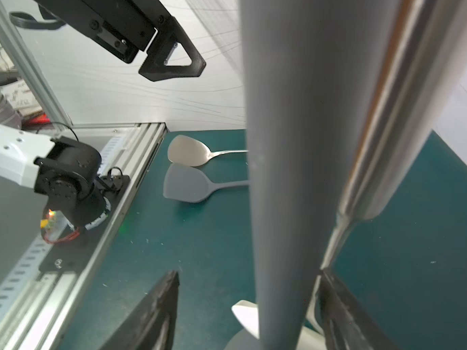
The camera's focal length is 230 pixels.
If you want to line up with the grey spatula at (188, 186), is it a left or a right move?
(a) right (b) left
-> b
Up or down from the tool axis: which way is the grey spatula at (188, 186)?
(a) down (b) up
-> a
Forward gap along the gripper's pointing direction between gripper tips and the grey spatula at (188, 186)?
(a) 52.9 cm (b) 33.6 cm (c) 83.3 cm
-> b
